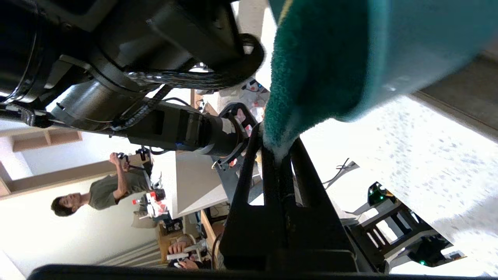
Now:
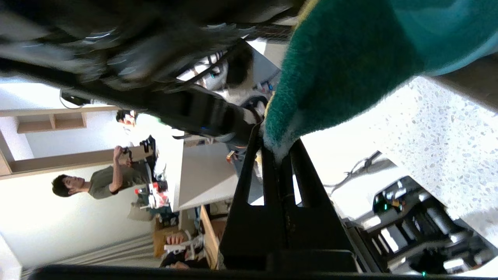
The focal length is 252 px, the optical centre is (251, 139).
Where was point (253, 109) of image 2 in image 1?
[232, 117]
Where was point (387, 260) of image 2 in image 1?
[383, 253]
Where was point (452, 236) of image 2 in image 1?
hidden
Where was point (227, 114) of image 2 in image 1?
[203, 127]
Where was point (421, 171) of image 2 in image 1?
[389, 178]
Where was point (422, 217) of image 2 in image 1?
hidden
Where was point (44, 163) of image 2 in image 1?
[42, 180]
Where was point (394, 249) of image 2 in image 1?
[391, 241]
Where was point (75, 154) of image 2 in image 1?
[73, 168]
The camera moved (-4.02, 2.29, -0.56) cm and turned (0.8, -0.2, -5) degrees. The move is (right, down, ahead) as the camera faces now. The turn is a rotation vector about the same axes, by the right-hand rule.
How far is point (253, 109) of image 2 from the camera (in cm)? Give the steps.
Same point in image 1: (232, 117)
Lens distortion: small
Without the rotation = (232, 117) rotated by (-0.8, 0.2, 5) degrees = (235, 119)
Parallax in x = 235 − 253 = -18 px
Pixels from centre = 235 − 251 = -16 px
Depth = (focal length × move right − pixels from centre × move ahead) / parallax = (252 × (-4.02) − (-16) × (-0.56)) / (-18) = (-1013.04 − 8.96) / (-18) = -1022 / (-18) = 56.8 cm
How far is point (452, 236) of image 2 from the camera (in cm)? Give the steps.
Same point in image 1: hidden, so can't triangulate
Estimated depth ≈ 80.3 cm
